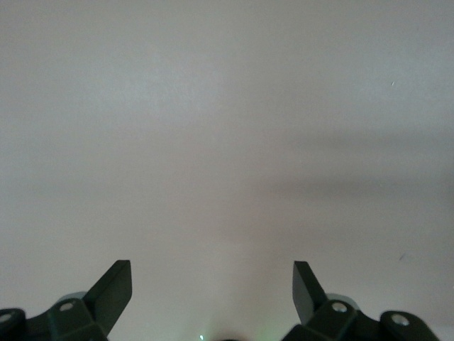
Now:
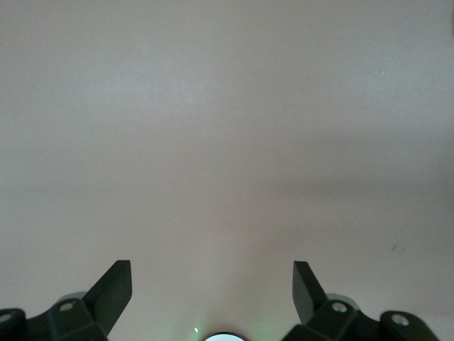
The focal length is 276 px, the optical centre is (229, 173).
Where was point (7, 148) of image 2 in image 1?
[14, 153]
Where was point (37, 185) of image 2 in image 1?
[44, 191]
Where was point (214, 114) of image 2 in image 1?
[223, 122]
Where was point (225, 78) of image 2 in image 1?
[234, 86]
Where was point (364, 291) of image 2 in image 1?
[370, 299]
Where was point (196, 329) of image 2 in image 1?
[201, 337]
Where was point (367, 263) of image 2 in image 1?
[373, 272]
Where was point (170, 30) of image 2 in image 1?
[180, 39]
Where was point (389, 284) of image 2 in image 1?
[395, 293]
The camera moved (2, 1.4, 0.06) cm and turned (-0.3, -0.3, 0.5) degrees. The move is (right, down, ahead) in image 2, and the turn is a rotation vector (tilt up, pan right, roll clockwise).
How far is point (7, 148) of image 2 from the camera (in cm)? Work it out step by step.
Same point in image 1: (14, 153)
Lens distortion: small
Without the rotation = (14, 153) rotated by (0.3, 0.3, -0.5) degrees = (16, 153)
Shift in x = 16 - 7 = 9 px, too small to triangulate
Depth by eye ≈ 62.4 cm
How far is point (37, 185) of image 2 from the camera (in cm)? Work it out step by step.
Same point in image 1: (44, 191)
Lens distortion: small
Without the rotation = (44, 191) rotated by (0.3, 0.3, -0.5) degrees = (46, 191)
Shift in x = 46 - 37 = 9 px, too small to triangulate
Depth by eye ≈ 64.0 cm
